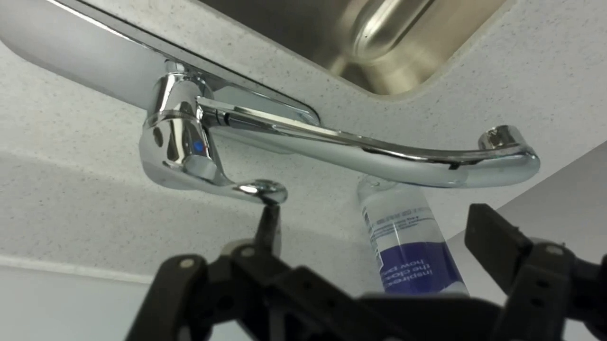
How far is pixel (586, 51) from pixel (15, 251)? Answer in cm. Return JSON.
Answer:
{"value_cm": 50.4}
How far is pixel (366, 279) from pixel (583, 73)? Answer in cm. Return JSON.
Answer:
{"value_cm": 33.1}
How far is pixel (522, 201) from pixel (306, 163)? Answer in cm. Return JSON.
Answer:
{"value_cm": 33.3}
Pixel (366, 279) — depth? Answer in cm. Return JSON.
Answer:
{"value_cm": 47.1}
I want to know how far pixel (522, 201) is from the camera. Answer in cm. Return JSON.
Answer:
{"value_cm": 49.4}
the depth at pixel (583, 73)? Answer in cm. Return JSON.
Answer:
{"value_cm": 32.7}
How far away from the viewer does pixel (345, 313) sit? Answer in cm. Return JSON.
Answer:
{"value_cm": 8.1}
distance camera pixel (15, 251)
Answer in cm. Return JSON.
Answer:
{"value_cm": 26.9}
